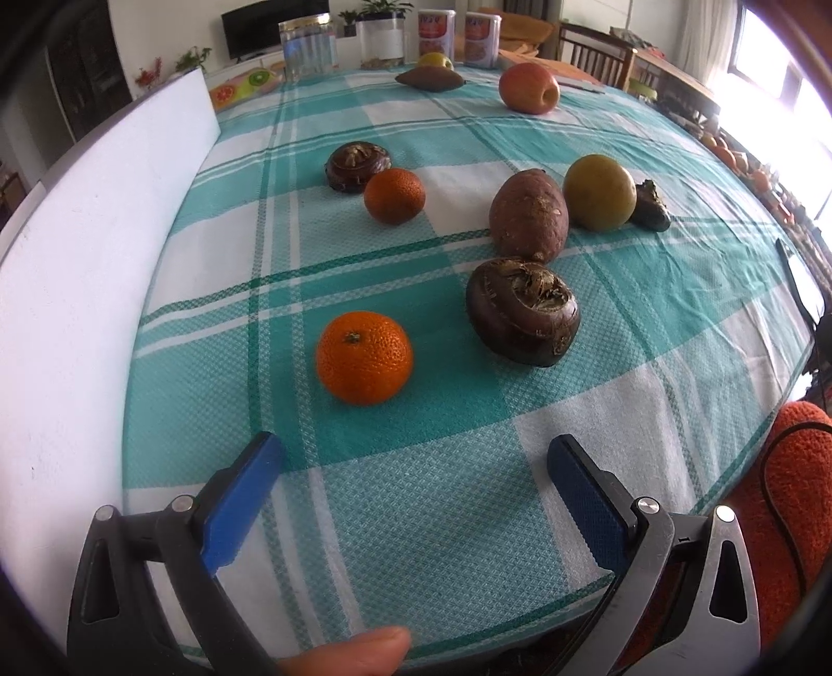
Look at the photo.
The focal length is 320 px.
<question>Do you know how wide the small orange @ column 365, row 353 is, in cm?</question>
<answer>3.4</answer>
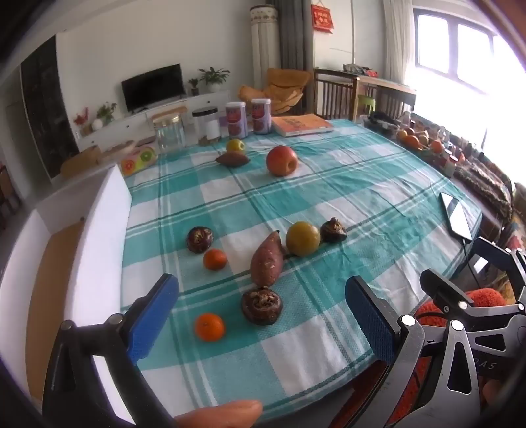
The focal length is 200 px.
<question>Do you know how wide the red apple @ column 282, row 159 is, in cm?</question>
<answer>6.7</answer>
